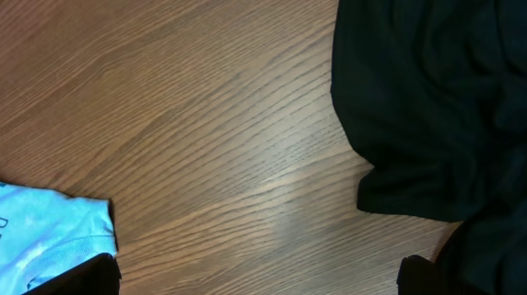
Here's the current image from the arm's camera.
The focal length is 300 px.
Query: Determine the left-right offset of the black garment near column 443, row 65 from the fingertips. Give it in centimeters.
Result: Roughly 16.9 cm right.
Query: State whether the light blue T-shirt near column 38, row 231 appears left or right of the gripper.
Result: For the light blue T-shirt near column 38, row 231, it's left.
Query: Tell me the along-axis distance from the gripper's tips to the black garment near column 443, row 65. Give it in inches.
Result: Approx. 8.4 in.
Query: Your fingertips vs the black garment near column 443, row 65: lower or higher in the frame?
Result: The fingertips are lower in the frame.
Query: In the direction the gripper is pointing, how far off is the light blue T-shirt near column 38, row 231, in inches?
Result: The light blue T-shirt near column 38, row 231: 9.7 in.
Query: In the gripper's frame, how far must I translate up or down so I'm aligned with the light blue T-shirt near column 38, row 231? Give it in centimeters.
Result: Move the gripper 17.7 cm down.
